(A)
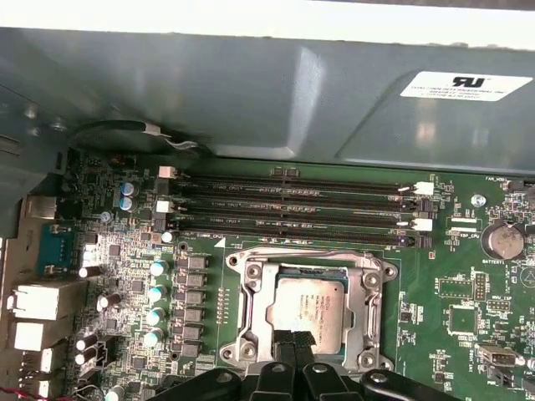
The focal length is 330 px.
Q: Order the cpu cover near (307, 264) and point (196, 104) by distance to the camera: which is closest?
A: Point (196, 104)
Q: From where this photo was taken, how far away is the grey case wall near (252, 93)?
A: 12.0 cm
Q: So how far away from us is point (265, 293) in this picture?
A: 19.3 cm
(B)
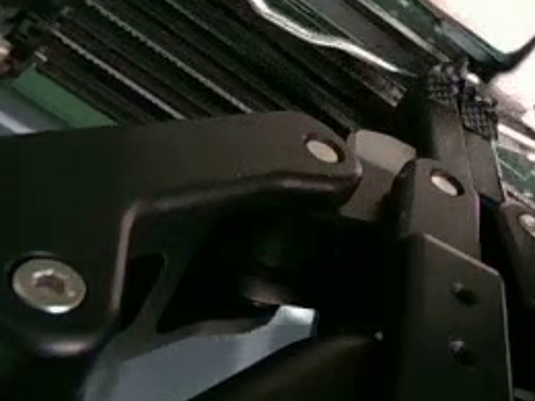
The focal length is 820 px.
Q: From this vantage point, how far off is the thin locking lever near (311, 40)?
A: 15.5 cm
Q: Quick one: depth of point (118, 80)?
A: 16.6 cm
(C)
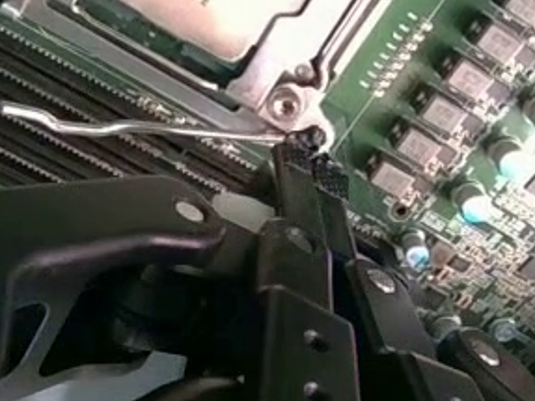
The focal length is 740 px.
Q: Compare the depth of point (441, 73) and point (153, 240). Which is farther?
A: Point (441, 73)
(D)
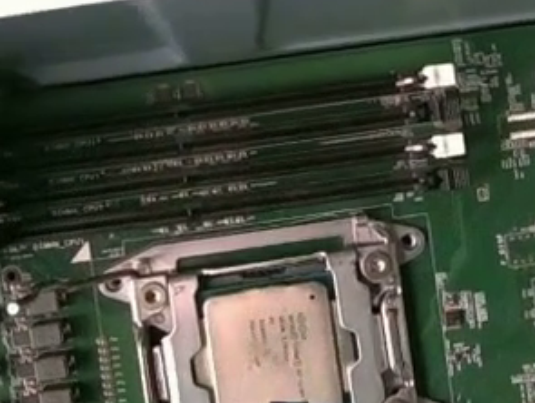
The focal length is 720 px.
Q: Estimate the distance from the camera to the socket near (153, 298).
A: 22.5 cm
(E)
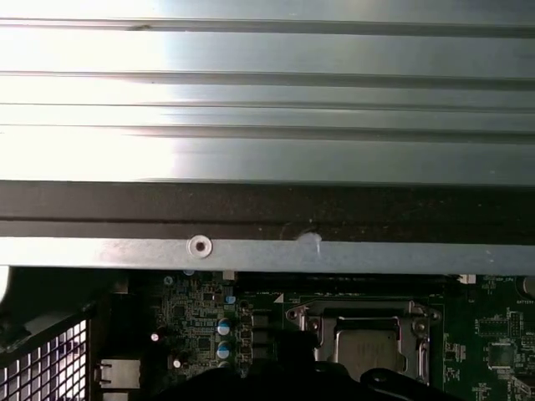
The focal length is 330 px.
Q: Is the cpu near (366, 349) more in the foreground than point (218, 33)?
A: Yes
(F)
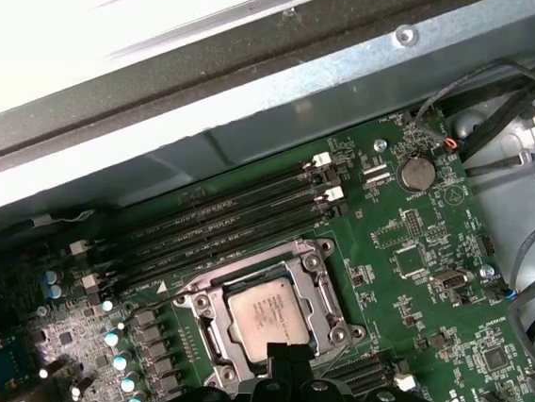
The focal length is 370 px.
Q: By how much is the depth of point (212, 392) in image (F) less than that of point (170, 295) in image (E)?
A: 11.3 cm
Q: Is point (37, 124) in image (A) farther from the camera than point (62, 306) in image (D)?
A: No
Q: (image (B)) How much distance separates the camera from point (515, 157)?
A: 16.2 cm
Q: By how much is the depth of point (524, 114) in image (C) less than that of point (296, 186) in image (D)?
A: 3.8 cm
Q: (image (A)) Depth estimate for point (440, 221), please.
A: 20.1 cm
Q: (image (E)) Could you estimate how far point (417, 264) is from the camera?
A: 7.1 cm
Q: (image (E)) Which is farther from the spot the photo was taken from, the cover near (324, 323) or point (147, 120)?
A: Point (147, 120)
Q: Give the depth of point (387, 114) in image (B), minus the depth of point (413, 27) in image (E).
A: -8.3 cm
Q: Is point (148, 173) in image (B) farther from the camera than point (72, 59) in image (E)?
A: No
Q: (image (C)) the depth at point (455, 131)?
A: 19.1 cm
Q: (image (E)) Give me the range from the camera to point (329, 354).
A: 21.0 cm
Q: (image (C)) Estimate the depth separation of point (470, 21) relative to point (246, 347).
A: 8.6 cm
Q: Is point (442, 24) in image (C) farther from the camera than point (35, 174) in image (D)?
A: No
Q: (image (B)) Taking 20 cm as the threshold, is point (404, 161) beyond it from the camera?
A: No
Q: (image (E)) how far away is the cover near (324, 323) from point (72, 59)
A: 26.3 cm
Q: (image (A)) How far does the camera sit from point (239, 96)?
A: 12.3 cm
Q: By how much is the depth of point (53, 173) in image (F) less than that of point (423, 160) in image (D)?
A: 14.5 cm
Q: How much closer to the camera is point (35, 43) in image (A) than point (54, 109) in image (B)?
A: 8.0 cm
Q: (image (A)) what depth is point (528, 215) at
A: 19.9 cm
